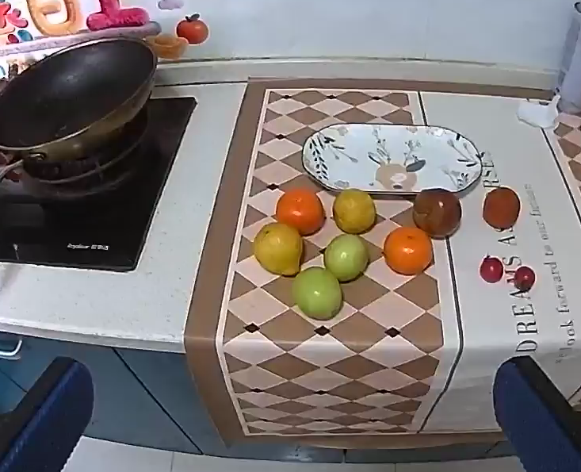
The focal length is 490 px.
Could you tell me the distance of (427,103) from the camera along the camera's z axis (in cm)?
83.9

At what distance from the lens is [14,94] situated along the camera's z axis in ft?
2.389

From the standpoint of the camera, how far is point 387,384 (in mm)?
596

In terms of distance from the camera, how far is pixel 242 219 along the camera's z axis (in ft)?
2.231

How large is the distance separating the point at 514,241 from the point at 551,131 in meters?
0.295

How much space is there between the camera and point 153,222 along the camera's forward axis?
68.8cm

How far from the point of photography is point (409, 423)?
0.695 m

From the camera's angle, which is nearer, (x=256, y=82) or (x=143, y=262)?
(x=143, y=262)

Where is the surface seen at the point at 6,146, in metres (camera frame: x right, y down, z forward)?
(-0.438, -0.134, 0.649)

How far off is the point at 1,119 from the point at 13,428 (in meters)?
0.777

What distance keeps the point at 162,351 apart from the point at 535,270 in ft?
1.647

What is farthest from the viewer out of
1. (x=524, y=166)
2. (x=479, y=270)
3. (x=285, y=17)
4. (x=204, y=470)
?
(x=204, y=470)

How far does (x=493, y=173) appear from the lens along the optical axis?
0.714 m

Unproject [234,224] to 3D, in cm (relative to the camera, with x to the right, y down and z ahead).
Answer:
(-7.8, -1.5, 67.6)

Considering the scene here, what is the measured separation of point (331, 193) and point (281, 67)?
327mm

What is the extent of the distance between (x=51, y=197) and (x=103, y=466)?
33.04 inches

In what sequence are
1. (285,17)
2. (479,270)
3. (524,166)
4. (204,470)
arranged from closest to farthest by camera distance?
(479,270), (524,166), (285,17), (204,470)

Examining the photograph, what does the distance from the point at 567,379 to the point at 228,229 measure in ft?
1.731

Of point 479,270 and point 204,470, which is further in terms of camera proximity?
point 204,470

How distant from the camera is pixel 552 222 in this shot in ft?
2.104

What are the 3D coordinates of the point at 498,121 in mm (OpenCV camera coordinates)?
(372, -202, 797)

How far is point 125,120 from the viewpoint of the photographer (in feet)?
2.120

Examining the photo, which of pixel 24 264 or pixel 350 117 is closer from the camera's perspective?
pixel 24 264
